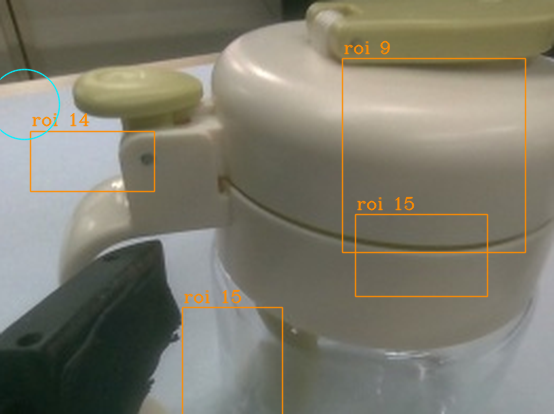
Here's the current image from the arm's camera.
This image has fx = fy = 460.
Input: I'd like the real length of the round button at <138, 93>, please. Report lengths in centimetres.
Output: About 2.0 centimeters.
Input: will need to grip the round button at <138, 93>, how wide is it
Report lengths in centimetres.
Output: About 1.1 centimeters.
